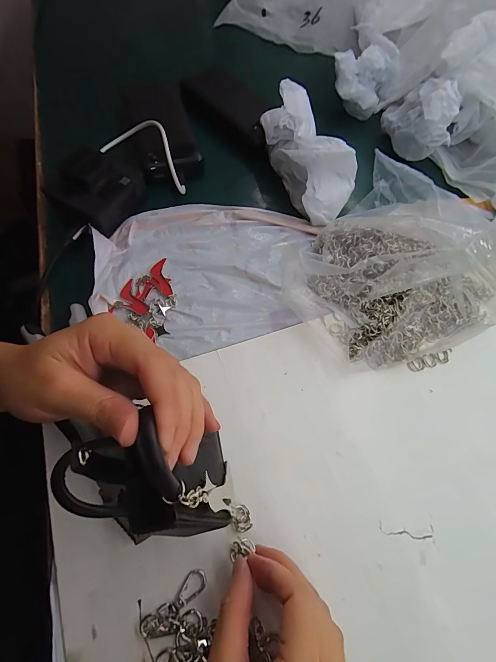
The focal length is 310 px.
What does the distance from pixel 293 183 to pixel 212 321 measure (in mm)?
193

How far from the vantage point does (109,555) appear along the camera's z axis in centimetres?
23.0

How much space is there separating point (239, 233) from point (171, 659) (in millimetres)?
349

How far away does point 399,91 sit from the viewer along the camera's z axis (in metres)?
0.396

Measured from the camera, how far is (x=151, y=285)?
12.43 inches

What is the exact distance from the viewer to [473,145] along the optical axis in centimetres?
42.4

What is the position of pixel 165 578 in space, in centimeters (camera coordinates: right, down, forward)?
(-5.9, 17.5, 22.3)

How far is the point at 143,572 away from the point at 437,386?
284mm

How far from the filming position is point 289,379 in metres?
0.286

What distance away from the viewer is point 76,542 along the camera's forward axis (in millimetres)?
231

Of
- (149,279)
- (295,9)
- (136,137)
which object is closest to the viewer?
(149,279)

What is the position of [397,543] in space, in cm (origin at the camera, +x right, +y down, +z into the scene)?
(11.3, 16.1, 23.8)

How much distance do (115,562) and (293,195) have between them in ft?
1.244

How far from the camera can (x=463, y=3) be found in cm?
34.5

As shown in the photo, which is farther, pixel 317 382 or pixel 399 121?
pixel 399 121

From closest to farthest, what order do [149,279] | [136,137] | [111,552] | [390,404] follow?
[111,552] < [390,404] < [149,279] < [136,137]

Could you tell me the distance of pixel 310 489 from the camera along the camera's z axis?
0.251m

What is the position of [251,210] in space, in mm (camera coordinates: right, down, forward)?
(4, -134, 349)

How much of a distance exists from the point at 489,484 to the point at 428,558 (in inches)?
3.26

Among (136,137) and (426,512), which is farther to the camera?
(136,137)

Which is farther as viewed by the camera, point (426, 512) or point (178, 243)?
point (178, 243)

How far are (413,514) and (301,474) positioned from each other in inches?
3.57

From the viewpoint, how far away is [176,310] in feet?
1.006
